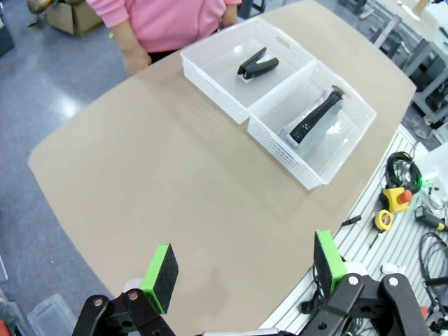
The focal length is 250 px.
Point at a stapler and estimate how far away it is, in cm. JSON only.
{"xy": [253, 68], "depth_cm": 60.7}
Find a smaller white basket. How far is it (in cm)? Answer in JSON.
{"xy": [212, 61], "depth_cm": 62.9}
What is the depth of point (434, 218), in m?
0.685
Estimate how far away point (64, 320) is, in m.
1.027
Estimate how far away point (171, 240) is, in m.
0.454
